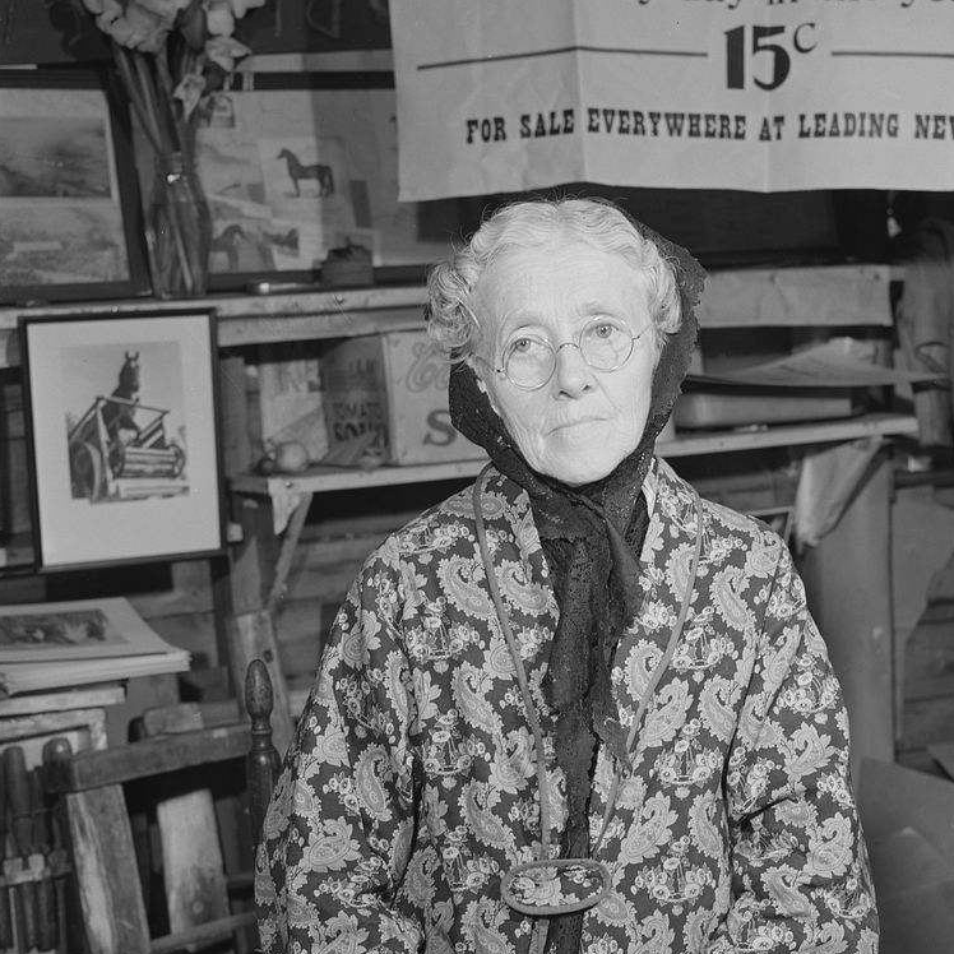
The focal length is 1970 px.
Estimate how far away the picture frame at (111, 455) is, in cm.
260.5
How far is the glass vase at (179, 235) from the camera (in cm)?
273.8
